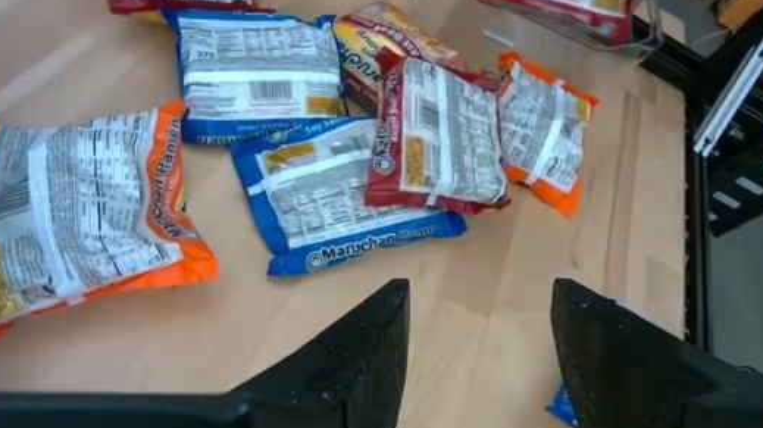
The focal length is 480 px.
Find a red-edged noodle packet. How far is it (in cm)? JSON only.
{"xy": [435, 169], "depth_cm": 35.0}
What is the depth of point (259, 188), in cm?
34.7
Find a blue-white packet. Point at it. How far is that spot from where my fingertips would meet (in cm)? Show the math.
Where the fingertips would meet: pixel (479, 297), depth ≈ 11.0 cm
Blue-white packet: pixel (259, 63), depth ≈ 36.5 cm
Ahead = object depth - fingertip depth = 36.5 - 11.0 = 25.5 cm
Right of the fingertips ≈ -14.5 cm
Down from the fingertips ≈ -13.4 cm
Distance = √(ahead² + right² + down²) = √(25.5² + (-14.5)² + (-13.4)²) = 32.2 cm
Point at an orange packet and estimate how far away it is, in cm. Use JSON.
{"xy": [546, 108], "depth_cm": 45.2}
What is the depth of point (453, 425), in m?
0.326
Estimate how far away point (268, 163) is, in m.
0.355
